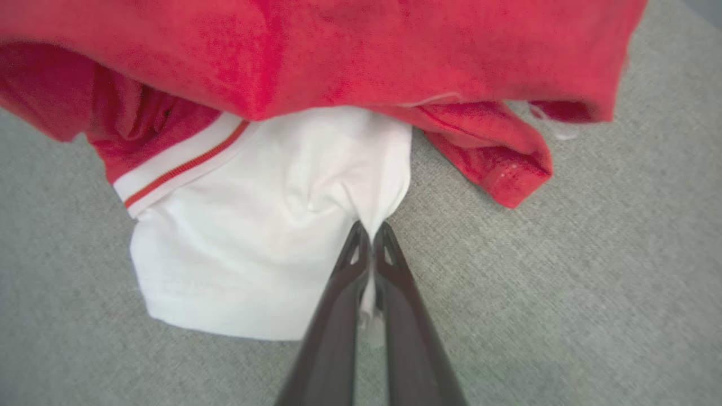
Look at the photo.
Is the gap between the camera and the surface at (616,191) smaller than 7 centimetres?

No.

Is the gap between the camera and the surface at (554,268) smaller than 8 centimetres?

No.

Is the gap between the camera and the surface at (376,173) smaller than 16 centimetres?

Yes.

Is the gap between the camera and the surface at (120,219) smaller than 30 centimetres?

Yes.

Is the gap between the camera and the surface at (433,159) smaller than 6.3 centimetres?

No.

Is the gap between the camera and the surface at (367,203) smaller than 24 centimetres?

Yes.

